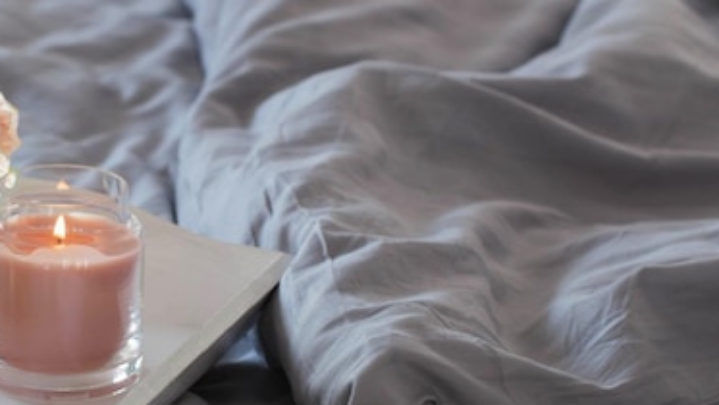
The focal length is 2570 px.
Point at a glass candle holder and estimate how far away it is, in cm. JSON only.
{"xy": [60, 284], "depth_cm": 112.0}
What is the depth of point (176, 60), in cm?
167.4
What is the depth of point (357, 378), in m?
1.116
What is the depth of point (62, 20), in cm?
172.8
